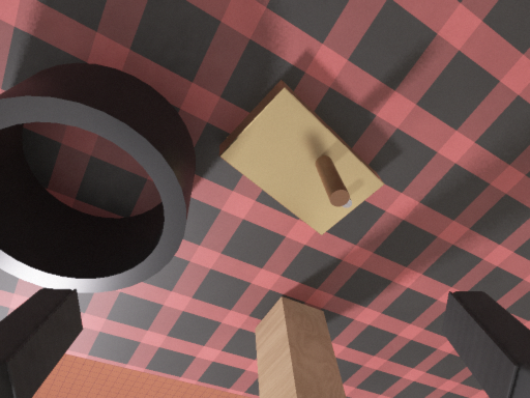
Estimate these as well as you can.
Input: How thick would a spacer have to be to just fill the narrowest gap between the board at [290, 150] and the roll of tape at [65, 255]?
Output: 0.5 inches.
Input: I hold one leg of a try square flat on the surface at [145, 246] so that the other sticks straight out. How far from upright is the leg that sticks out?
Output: 90°.
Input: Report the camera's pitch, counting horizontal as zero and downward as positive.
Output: 57°.
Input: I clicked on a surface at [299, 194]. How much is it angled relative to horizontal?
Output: 0°.
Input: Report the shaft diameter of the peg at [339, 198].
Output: 0.3 inches.
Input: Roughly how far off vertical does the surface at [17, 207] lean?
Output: 0°.
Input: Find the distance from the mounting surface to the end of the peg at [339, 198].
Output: 1.3 inches.
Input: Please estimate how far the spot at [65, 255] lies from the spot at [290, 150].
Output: 4.7 inches.
